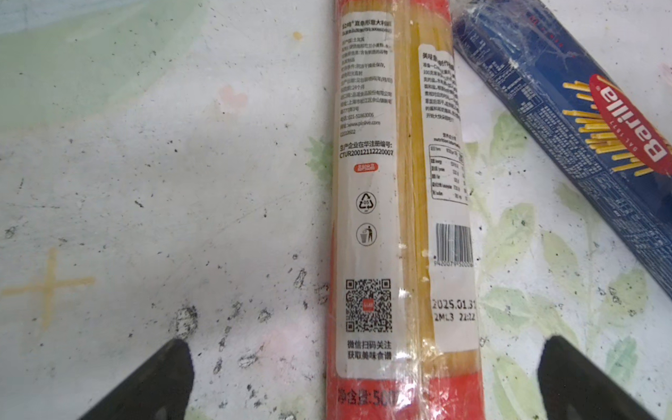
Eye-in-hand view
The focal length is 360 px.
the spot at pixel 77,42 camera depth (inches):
7.8
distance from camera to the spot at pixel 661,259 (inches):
9.4
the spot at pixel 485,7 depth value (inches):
8.8
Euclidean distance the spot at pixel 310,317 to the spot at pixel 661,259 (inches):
9.6
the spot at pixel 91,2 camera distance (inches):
8.0
